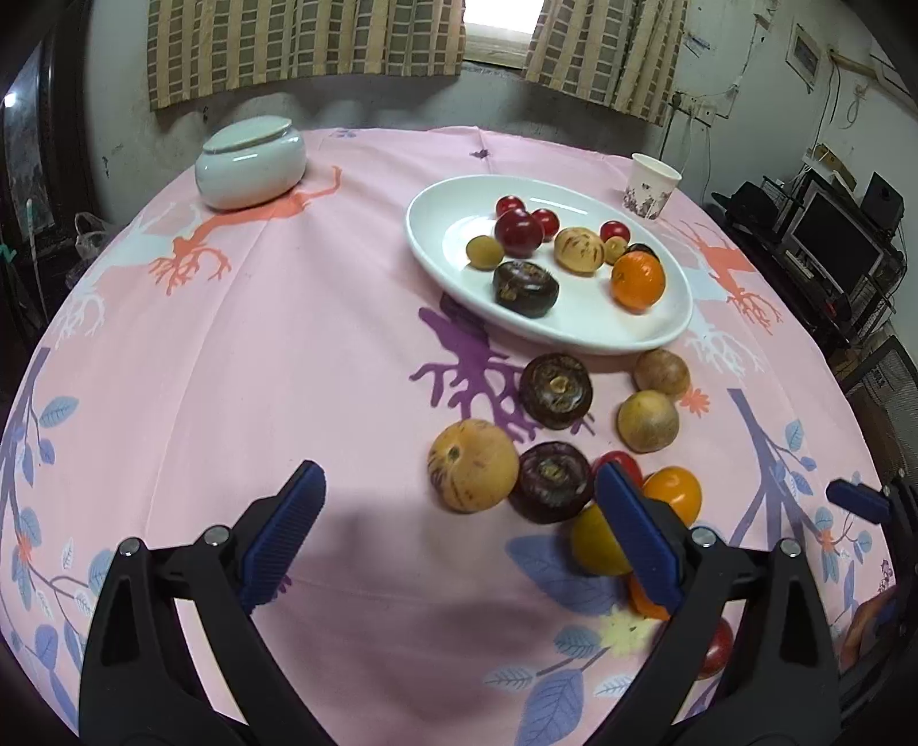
Who is nearer to the camera, the dark purple fruit located at (552,490) or the white ceramic jar located at (256,159)?
A: the dark purple fruit
B: the white ceramic jar
Answer:
A
What's the tan mottled fruit located at (473,462)'s width?
A: 0.04 m
B: 0.02 m
Answer:
A
How far does the white plate lie from the point of view of this shot?
A: 0.31 m
B: 0.15 m
Answer:
A
